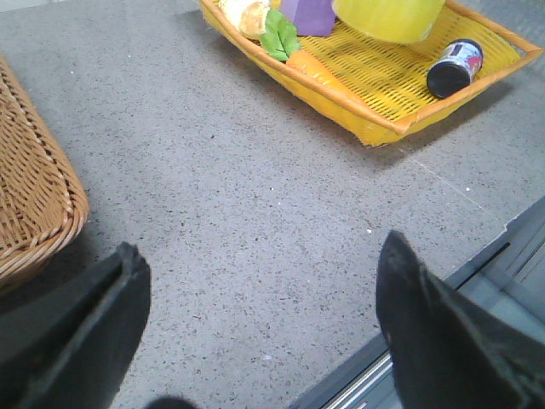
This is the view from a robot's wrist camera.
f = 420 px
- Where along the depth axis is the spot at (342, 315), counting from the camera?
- About 29.4 centimetres from the camera.
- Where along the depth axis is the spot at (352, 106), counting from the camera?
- About 36.5 centimetres from the camera.
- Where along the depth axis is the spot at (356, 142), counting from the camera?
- About 43.4 centimetres from the camera.
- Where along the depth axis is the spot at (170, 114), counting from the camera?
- About 44.6 centimetres from the camera.
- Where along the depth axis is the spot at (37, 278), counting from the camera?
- About 29.5 centimetres from the camera.
